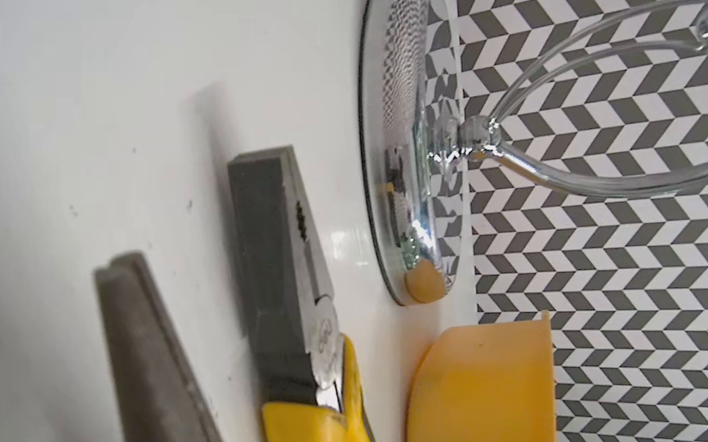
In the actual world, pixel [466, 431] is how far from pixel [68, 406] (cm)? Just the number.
22.5
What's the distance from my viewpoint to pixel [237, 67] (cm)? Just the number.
13.6
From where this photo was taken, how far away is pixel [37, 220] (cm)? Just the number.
6.8
